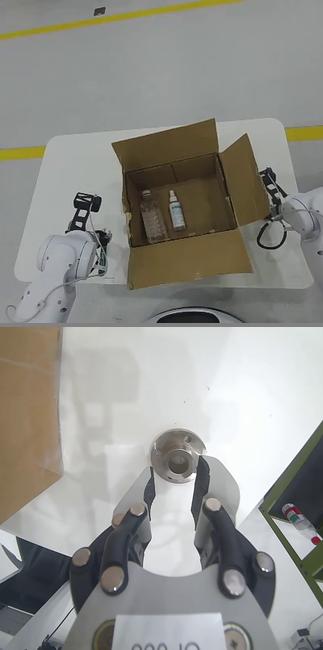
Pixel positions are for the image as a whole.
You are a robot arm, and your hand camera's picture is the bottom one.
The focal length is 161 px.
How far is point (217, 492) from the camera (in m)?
0.096
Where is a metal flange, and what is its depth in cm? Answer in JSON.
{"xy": [178, 447], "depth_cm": 14.7}
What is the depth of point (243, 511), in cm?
19.0
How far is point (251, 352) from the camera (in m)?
0.124
